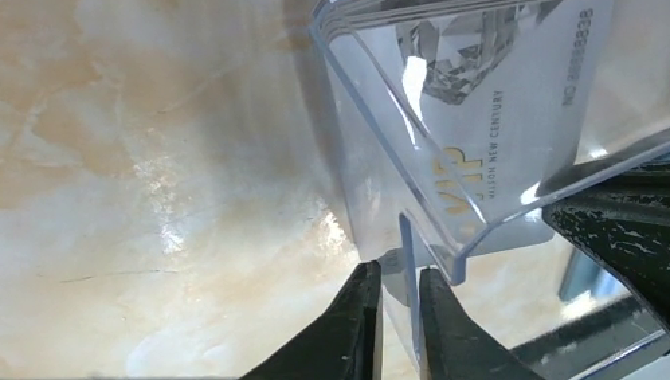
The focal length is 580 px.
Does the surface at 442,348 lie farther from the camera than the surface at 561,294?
Nope.
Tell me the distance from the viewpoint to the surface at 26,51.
10 centimeters.
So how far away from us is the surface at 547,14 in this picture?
13 centimeters.
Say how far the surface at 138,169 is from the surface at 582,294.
24 centimeters.
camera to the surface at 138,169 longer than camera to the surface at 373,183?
Nope.
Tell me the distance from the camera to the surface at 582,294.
29 centimeters.
